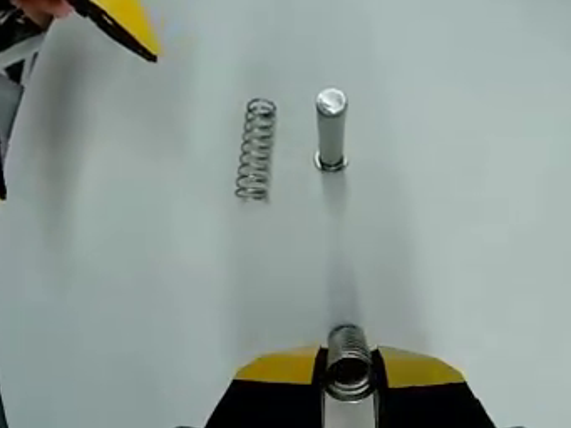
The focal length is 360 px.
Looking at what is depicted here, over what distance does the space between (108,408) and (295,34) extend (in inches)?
10.03

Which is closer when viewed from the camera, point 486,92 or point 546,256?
point 546,256

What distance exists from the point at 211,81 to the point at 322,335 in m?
0.162

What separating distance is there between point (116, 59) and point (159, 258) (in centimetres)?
16.0

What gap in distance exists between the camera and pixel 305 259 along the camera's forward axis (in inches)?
6.71

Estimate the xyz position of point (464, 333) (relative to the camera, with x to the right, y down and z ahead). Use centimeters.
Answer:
(8.6, 5.9, 15.0)

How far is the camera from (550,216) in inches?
6.41

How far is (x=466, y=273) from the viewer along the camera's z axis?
0.523 feet

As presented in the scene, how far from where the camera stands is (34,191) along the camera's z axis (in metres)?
0.202

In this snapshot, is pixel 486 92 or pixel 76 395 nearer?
pixel 76 395

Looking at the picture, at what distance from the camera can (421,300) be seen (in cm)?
15.8

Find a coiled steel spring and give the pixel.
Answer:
(349, 370)

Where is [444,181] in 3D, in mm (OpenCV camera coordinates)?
(84, -18, 176)

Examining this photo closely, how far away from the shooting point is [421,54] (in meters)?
0.204

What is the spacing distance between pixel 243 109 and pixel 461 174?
129 mm

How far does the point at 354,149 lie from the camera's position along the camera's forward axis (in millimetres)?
186

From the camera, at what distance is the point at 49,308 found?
0.575 feet

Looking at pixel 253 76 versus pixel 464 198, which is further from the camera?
pixel 253 76
